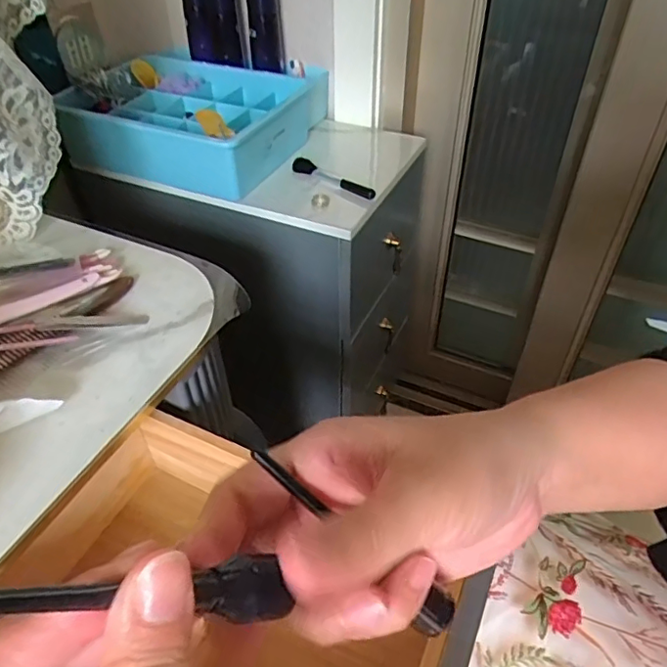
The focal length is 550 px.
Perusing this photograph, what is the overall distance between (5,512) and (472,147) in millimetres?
1201

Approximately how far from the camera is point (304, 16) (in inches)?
32.48

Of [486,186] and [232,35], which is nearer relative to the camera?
[232,35]

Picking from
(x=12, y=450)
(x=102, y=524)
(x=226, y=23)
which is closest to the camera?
(x=12, y=450)

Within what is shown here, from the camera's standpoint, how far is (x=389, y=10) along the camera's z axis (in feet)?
2.564

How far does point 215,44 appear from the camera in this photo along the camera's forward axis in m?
0.826

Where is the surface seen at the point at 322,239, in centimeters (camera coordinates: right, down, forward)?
(-1.3, -10.8, 62.6)

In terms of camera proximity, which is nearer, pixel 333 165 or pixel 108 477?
pixel 108 477

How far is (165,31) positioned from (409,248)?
0.551 m

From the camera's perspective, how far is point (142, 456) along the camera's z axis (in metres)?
0.445

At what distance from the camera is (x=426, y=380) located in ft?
3.996

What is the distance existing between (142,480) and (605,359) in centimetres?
78.0

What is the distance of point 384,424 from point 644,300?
79.5 centimetres

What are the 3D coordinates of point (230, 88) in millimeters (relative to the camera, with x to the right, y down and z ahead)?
(-150, -355, 795)

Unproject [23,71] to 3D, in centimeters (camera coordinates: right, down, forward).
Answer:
(-27.1, -22.9, 48.1)

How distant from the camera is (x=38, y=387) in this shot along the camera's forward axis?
371mm

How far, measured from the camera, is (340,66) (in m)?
0.843

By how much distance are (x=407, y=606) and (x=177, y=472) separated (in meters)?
0.311

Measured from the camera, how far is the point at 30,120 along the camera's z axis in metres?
0.484

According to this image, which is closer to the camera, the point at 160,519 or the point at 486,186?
the point at 160,519

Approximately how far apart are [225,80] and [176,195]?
0.222 meters

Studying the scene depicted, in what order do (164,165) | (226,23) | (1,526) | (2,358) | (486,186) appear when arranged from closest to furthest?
1. (1,526)
2. (2,358)
3. (164,165)
4. (226,23)
5. (486,186)

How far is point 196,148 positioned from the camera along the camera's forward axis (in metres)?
0.614
